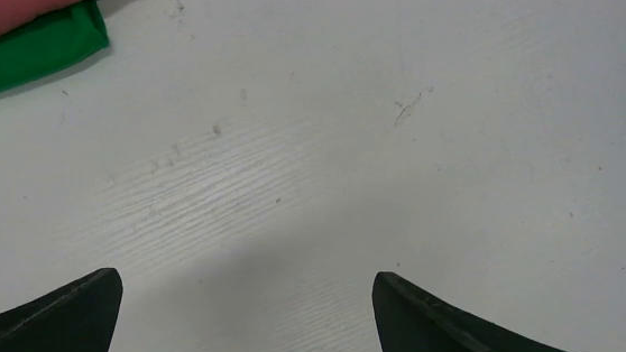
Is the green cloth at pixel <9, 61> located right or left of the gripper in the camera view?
Left.
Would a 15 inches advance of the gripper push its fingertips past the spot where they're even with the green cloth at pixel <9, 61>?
Yes.
